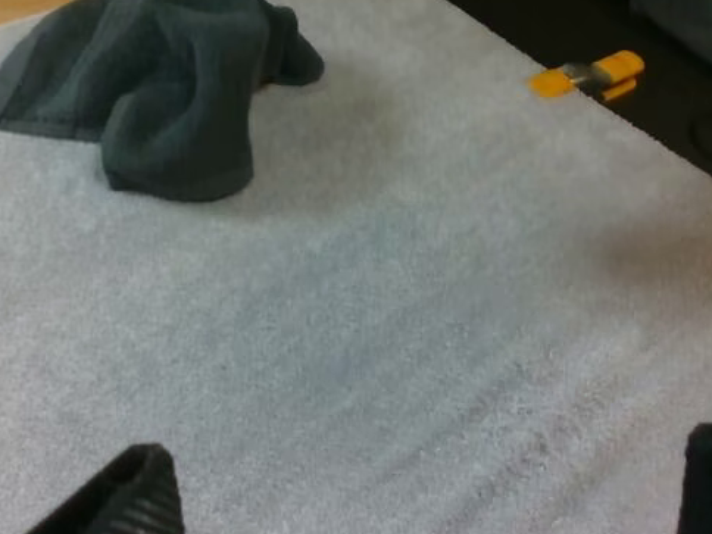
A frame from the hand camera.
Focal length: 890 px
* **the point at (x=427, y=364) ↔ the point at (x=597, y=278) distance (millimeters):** 149
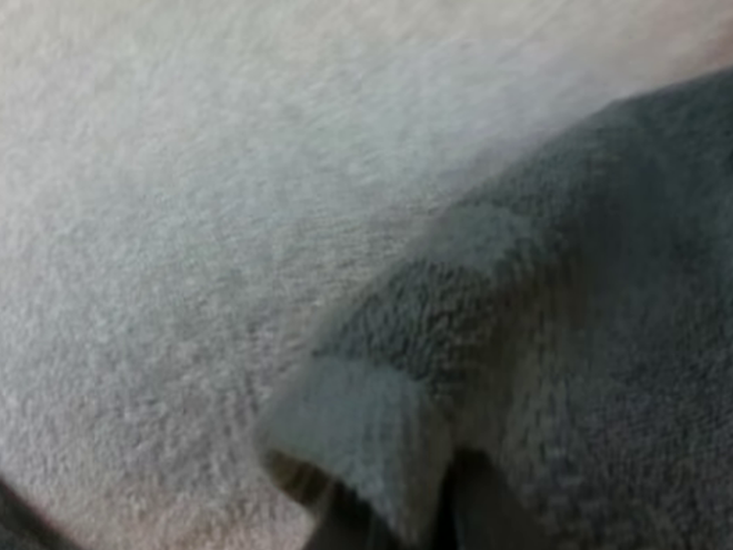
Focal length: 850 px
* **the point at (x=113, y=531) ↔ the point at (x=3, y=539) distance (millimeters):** 51
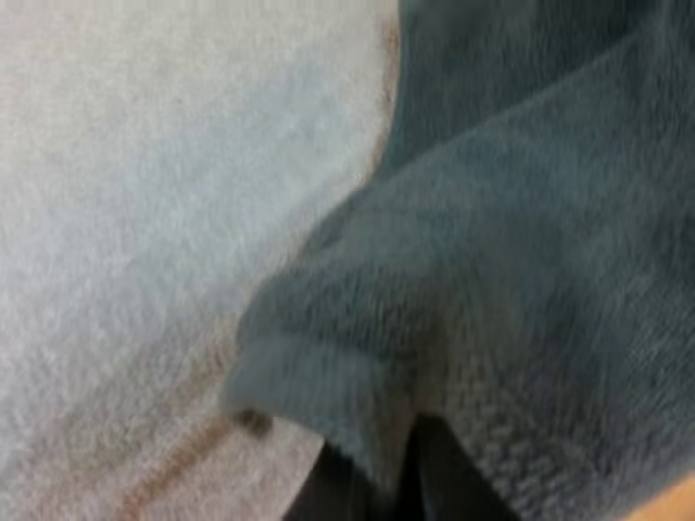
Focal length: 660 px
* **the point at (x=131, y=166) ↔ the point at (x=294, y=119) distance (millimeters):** 99
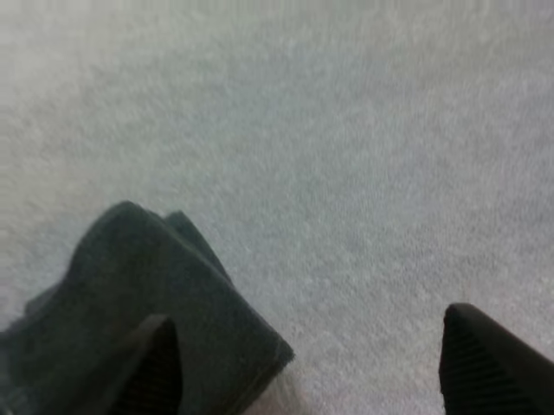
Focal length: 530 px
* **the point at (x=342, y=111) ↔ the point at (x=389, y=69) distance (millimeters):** 62
